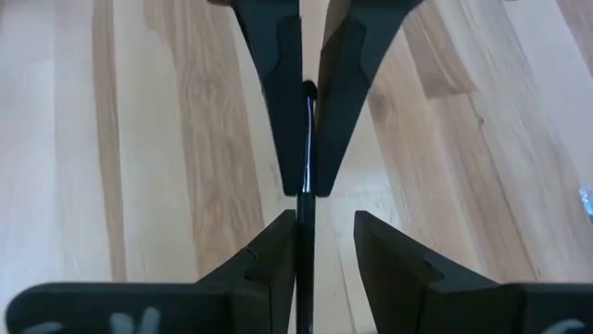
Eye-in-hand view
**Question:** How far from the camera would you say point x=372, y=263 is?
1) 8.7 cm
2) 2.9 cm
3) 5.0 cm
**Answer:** 1

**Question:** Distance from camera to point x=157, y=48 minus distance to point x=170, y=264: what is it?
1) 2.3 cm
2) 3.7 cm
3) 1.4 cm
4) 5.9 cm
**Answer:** 2

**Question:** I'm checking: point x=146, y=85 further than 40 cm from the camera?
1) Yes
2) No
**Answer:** 2

